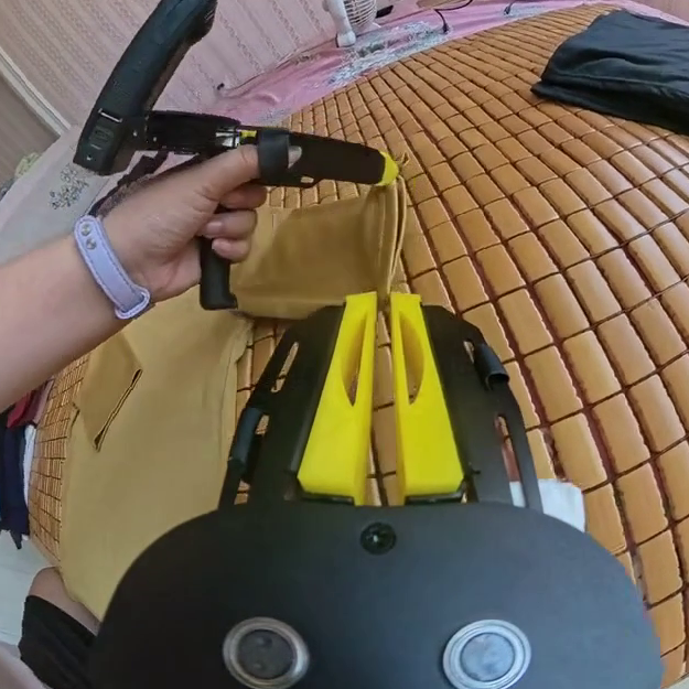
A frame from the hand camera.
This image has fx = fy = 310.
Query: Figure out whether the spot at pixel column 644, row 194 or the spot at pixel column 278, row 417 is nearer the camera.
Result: The spot at pixel column 278, row 417 is the nearer one.
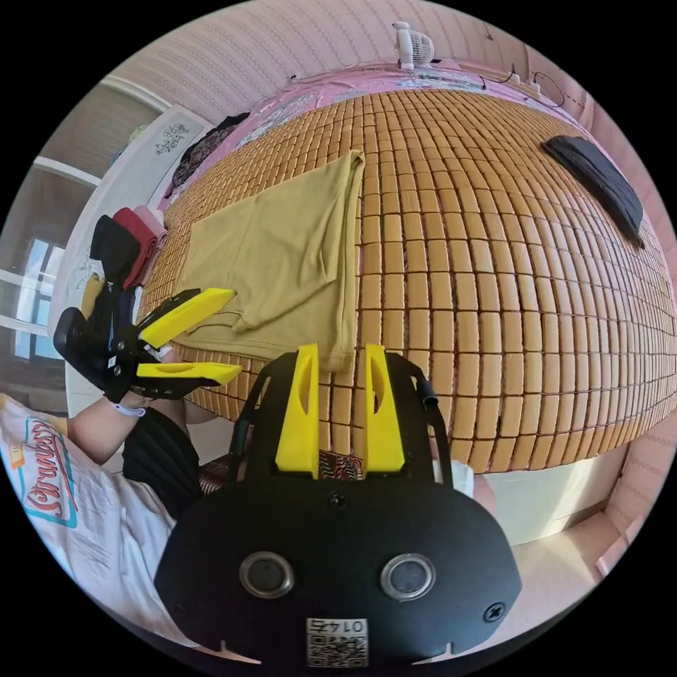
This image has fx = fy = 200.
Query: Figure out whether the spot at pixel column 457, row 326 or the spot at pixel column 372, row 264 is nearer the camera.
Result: The spot at pixel column 457, row 326 is the nearer one.
